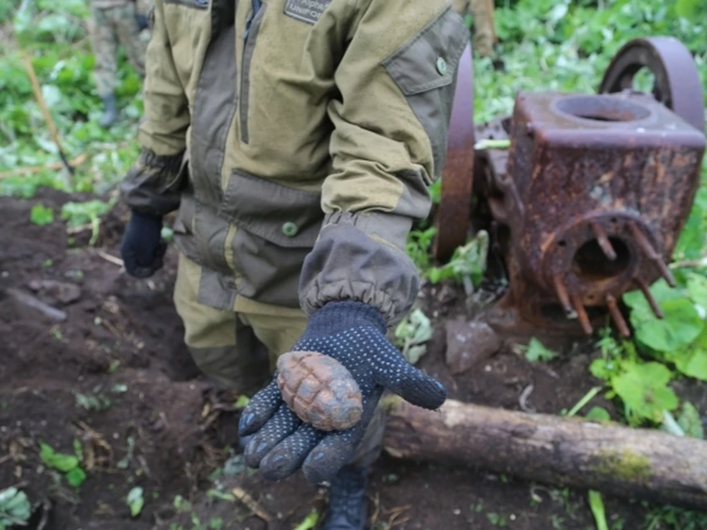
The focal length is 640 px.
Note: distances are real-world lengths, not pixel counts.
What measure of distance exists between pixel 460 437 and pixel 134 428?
4.24 feet

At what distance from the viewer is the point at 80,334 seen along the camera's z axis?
9.48 feet

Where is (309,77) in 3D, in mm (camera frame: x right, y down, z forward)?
(-93, -401, 1371)

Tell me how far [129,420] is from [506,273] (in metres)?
1.77

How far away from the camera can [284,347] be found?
190 cm

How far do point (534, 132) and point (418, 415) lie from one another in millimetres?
1032

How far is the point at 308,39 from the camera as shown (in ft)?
4.35

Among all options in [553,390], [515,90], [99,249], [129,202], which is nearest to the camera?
[129,202]

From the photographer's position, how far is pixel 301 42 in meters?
1.37

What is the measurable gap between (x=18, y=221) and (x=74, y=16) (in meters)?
4.35

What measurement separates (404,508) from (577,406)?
77 centimetres

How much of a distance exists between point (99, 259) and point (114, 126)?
8.22ft

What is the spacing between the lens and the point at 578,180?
2.14 metres

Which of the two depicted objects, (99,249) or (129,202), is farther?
(99,249)

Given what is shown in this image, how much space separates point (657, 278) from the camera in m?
2.33

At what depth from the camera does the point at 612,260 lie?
228 cm

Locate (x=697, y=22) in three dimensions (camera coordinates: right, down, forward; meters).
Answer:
(2.01, -1.41, 3.75)

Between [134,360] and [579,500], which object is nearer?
[579,500]

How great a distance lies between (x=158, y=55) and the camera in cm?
176

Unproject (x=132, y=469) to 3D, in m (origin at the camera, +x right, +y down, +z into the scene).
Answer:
(-0.84, 0.78, 2.44)

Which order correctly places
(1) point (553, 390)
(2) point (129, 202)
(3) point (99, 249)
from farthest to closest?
(3) point (99, 249) > (1) point (553, 390) > (2) point (129, 202)

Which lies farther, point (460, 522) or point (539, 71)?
point (539, 71)

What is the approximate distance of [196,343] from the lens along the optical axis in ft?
6.81
